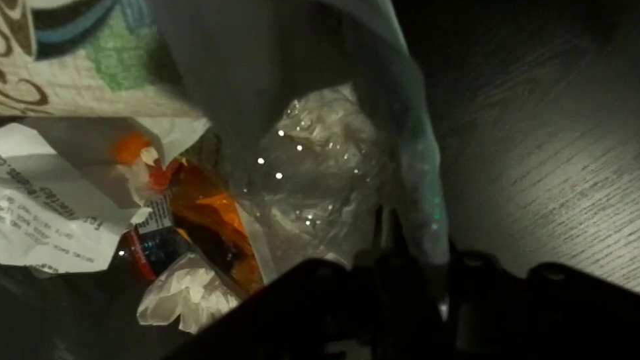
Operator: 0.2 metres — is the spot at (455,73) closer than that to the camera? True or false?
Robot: False
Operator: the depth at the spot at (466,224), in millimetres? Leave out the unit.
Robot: 418
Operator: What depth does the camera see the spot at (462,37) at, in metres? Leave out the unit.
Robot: 0.376
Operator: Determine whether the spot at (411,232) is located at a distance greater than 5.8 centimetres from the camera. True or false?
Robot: True
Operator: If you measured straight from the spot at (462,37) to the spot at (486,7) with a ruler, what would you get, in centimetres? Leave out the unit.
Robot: 2.6
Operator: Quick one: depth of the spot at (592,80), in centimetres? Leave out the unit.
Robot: 35.5
